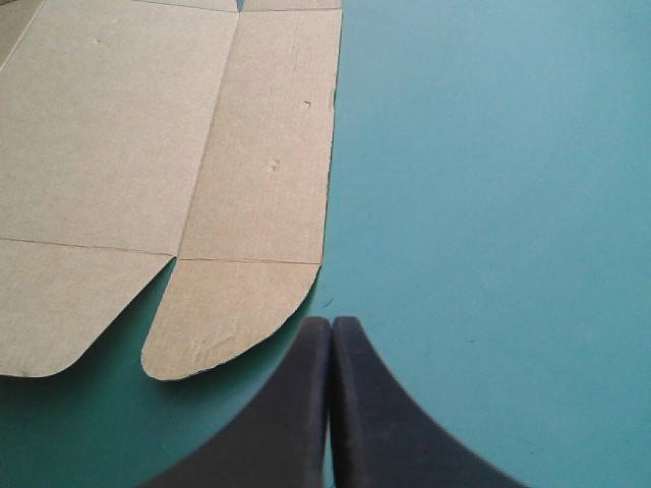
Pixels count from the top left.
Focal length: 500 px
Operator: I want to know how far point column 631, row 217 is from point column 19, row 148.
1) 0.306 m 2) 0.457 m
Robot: 2) 0.457 m
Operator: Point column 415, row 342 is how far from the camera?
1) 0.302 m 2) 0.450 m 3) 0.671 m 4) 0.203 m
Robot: 1) 0.302 m
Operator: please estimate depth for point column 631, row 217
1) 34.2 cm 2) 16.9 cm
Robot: 1) 34.2 cm
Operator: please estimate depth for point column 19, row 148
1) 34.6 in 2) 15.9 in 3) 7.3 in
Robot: 2) 15.9 in
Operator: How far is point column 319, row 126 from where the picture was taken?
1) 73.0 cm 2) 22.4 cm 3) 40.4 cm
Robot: 3) 40.4 cm
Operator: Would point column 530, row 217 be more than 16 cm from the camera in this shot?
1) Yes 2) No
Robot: 1) Yes
